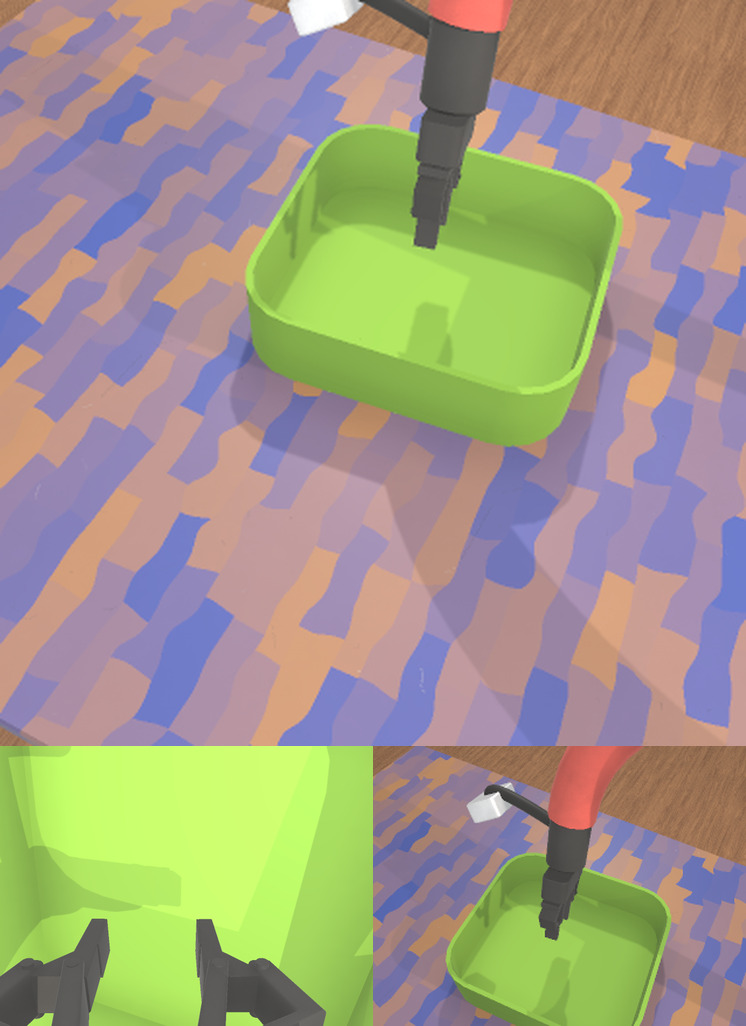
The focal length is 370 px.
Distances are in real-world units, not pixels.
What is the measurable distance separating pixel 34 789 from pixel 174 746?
96mm

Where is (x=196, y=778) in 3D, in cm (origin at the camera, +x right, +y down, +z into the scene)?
(0.5, -5.6, 19.4)

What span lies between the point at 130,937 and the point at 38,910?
72 mm

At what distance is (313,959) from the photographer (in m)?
0.22

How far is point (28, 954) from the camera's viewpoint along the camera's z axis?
27.0cm

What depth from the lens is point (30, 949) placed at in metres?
0.27

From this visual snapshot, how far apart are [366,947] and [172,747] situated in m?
0.15

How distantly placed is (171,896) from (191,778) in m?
0.07

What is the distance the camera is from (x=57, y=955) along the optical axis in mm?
288

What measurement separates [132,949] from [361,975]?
14.5cm

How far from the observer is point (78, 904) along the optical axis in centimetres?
25.8

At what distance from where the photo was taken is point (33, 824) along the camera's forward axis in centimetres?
24.1

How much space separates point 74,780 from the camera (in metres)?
0.22

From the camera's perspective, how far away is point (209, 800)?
7.76 inches

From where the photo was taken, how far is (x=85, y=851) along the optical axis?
0.24 metres

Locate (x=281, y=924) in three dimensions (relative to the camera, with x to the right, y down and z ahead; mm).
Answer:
(55, 22, 215)

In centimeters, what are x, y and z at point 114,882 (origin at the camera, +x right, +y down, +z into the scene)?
(-4.6, -0.2, 24.0)
